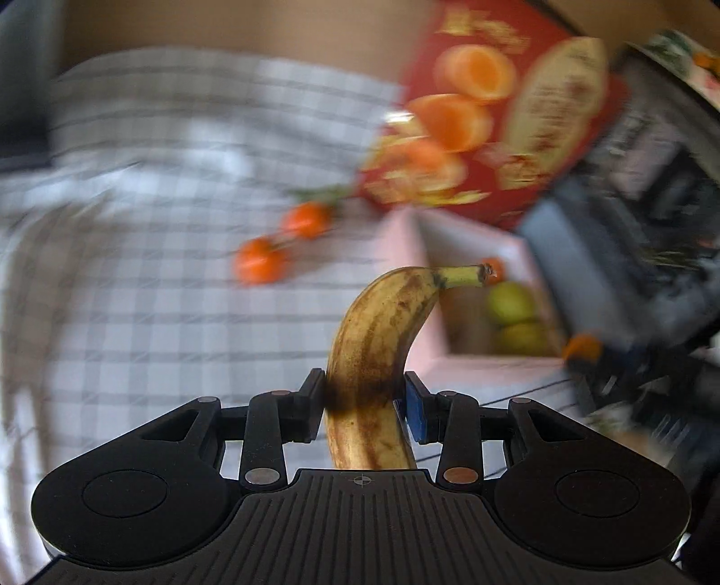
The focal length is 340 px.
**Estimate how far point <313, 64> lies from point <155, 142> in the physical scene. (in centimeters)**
~21.1 cm

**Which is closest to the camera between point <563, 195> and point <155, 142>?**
Point <155, 142>

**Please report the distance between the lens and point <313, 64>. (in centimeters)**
~33.7 cm

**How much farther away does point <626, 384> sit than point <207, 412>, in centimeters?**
~24.3 cm

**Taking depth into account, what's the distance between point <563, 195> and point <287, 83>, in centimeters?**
~46.3 cm

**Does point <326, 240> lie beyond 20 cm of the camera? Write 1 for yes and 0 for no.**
1

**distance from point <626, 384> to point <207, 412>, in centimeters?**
~46.2 cm

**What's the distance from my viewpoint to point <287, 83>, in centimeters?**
~35.0 cm

